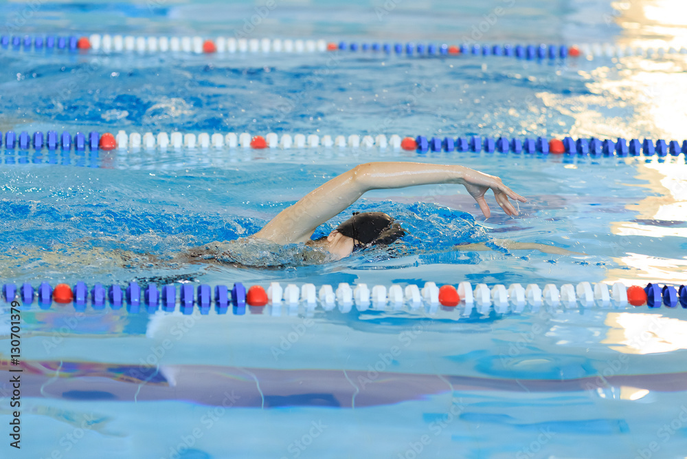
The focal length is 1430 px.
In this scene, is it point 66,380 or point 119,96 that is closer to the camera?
point 66,380

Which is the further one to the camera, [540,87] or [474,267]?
[540,87]

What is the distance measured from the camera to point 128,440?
440cm

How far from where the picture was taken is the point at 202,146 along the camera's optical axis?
375 inches

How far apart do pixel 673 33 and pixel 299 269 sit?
1145cm

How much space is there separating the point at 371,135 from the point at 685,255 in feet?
12.0

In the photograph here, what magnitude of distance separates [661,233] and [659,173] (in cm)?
193

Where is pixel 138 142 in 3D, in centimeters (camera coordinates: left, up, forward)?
(135, 57, 941)

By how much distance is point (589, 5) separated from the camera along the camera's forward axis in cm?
1959

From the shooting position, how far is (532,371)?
5.07 metres

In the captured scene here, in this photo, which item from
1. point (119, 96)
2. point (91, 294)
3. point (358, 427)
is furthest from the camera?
point (119, 96)

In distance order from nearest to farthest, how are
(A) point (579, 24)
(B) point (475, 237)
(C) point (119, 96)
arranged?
(B) point (475, 237), (C) point (119, 96), (A) point (579, 24)

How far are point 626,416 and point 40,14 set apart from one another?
13.3 metres

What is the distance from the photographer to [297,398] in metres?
4.77

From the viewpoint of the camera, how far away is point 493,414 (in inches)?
185

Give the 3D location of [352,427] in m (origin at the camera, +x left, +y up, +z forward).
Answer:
(-0.03, -0.63, 4.58)

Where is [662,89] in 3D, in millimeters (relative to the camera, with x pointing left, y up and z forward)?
(-2801, 1230, 12555)

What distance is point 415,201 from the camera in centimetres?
808

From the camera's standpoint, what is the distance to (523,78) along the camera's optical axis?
12.8 metres

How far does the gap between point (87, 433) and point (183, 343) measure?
2.90 ft

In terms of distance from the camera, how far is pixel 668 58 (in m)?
14.5

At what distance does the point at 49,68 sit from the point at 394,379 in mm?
7973
